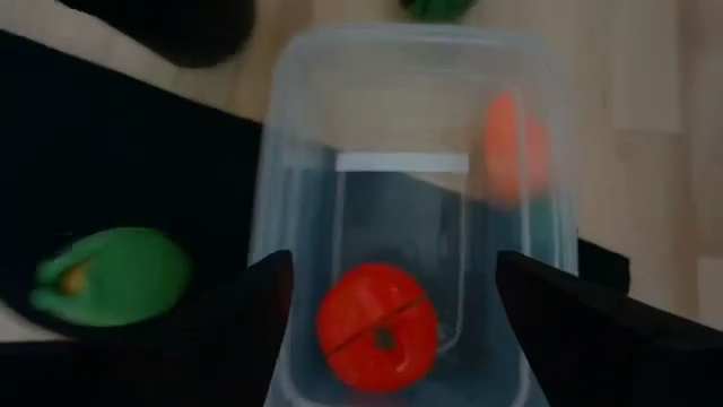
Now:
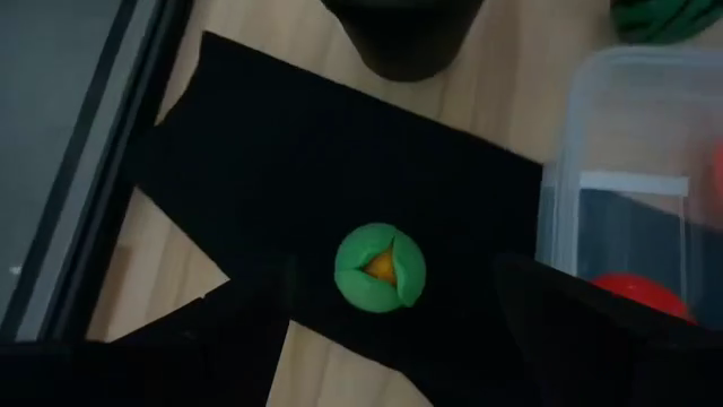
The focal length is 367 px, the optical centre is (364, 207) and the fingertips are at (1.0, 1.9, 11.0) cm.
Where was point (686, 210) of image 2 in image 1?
[467, 186]
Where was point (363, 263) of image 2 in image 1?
[52, 279]
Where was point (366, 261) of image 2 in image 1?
[55, 277]
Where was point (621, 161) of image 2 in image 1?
[397, 141]
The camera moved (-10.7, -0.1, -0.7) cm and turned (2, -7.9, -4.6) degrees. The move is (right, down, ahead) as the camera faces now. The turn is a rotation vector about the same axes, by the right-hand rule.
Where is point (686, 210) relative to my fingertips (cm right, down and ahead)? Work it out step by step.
In image 1: (467, 186)
Lens distortion: small
Corrected for the turn = (467, 186) rotated by (-2, 7.9, 4.6) degrees = (525, 209)
Parallax in x = 525 - 686 = -161 px
Pixels from centre = 525 - 364 = 161 px
Depth = (focal length * move right - pixels from centre * move ahead) / parallax = (367 * (-10.7) - 161 * (-0.7)) / (-161) = (-3926.9 - (-112.7)) / (-161) = -3814.2 / (-161) = 23.7 cm
Right of the camera: about 21.1 cm
Down from the camera: about 0.2 cm
Offset = (right, down, depth) - fingertips = (21.1, 0.2, 23.7) - (1.0, 1.9, 11.0) = (20.1, -1.7, 12.7) cm
Between the fingers? no
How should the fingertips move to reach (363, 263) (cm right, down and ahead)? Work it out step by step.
In image 1: (52, 279)
Lens distortion: small
Corrected for the turn = (52, 279) rotated by (-2, 7.9, 4.6) degrees = (124, 264)
Parallax in x = 124 - 363 = -239 px
Pixels from centre = 124 - 364 = -240 px
Depth = (focal length * move right - pixels from centre * move ahead) / parallax = (367 * (-10.7) - (-240) * (-0.7)) / (-239) = (-3926.9 - 168) / (-239) = -4094.9 / (-239) = 17.1 cm
Right of the camera = (x - centre x) * depth / focal length = (363 - 364) * 17.1 / 367 = 0.0 cm
Down from the camera = (y - centre y) * depth / focal length = (263 - 207) * 17.1 / 367 = 2.6 cm
Offset = (right, down, depth) - fingertips = (0.0, 2.6, 17.1) - (1.0, 1.9, 11.0) = (-1.0, 0.7, 6.1) cm
Between the fingers? no
